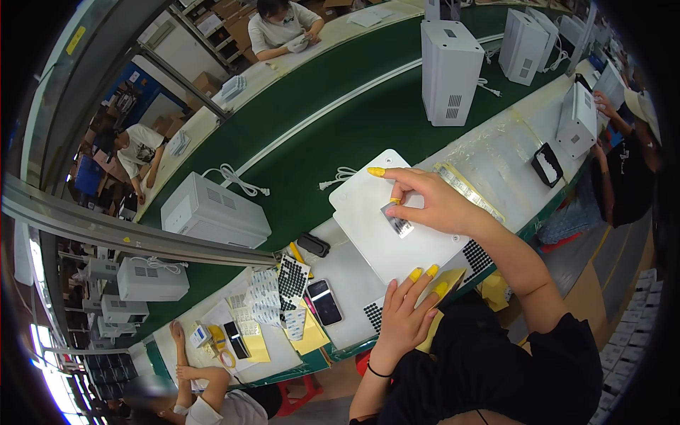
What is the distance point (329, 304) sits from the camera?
0.64m

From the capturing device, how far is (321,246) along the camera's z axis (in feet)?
2.22

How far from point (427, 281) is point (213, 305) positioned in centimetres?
86.4

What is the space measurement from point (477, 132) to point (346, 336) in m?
0.83

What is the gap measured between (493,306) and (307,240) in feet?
3.77

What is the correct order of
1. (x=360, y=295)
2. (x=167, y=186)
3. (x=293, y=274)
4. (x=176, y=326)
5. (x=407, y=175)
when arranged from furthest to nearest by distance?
(x=167, y=186), (x=176, y=326), (x=293, y=274), (x=360, y=295), (x=407, y=175)

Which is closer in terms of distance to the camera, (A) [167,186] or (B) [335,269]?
(B) [335,269]

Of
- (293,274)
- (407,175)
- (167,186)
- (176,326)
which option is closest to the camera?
(407,175)

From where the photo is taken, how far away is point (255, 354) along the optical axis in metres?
0.67

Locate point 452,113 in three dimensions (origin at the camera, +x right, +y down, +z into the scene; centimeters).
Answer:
(38.8, -35.9, 60.3)

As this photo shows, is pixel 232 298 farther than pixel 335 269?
Yes

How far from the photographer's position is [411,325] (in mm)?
266

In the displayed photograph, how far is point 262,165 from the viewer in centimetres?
84.0

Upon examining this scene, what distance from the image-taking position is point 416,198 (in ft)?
1.03

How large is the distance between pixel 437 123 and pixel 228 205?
0.75 m

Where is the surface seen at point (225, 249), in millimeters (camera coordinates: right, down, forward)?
(-358, 96, 628)

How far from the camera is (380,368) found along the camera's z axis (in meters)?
0.29

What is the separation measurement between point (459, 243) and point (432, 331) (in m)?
0.24

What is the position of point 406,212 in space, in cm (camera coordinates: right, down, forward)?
(9.1, -0.9, 28.0)

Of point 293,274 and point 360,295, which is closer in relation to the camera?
point 360,295

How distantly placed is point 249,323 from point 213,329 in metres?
0.18

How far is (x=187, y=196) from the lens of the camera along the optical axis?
1.535 feet

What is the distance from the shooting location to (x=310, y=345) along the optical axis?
2.081ft
